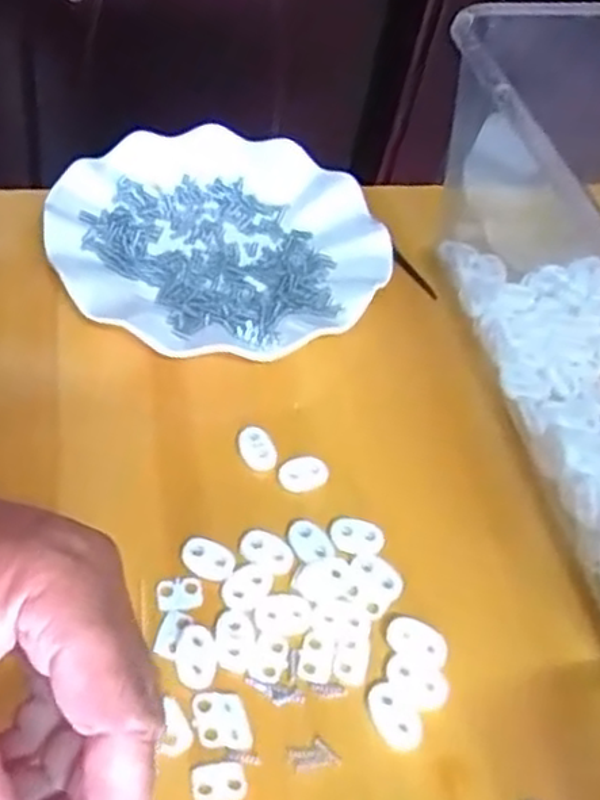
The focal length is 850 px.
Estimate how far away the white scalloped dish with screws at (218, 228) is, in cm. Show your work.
Edge pixels: (43, 232), (393, 250)
Actual span ≈ 19.9 cm
Span in the image = √((393 − 43)² + (250 − 232)²) = 350 px
Distance from the camera = focal length × actual span / span in the image = 850 × 19.9 / 350 = 48.3 cm
